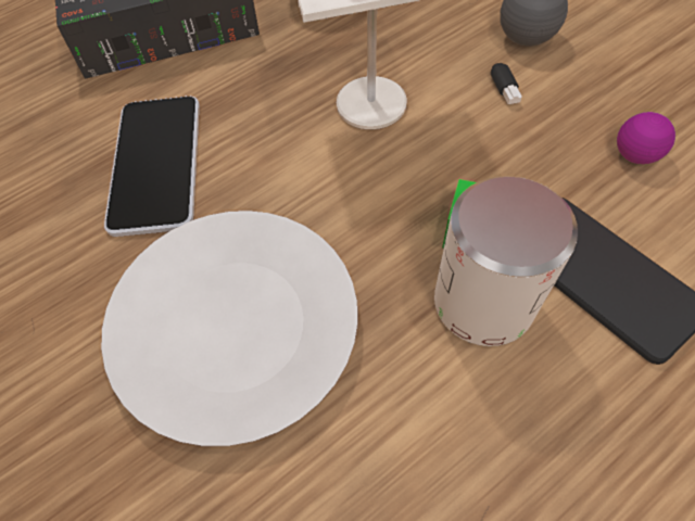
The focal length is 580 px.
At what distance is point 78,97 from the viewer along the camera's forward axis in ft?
1.908

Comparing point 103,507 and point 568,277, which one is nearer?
point 103,507

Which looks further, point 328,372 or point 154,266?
point 154,266

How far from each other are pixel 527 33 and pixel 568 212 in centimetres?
28.2

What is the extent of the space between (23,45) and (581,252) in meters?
0.619

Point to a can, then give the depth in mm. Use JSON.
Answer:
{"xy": [502, 258], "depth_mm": 338}

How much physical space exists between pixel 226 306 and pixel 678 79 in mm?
470

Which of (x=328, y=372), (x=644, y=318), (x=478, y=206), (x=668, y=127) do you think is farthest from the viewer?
(x=668, y=127)

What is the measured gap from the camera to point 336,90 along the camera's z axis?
1.879ft

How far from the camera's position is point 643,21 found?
60.9 cm

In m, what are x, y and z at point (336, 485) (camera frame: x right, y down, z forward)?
(-0.008, 0.148, 0.380)

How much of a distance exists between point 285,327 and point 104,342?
13.3 centimetres

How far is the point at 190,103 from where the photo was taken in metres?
0.559

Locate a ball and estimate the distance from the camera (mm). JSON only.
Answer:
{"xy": [646, 138], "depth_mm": 480}

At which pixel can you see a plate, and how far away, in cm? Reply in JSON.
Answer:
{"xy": [229, 328], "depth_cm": 43.6}

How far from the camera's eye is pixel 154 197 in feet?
1.639

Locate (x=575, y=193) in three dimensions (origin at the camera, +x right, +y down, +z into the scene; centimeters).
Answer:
(19.1, -5.6, 49.8)

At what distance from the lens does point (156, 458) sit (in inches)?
15.38

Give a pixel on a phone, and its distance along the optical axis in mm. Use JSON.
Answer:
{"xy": [630, 292], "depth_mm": 439}

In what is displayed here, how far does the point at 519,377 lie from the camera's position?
416 mm

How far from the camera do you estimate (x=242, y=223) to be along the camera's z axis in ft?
1.548
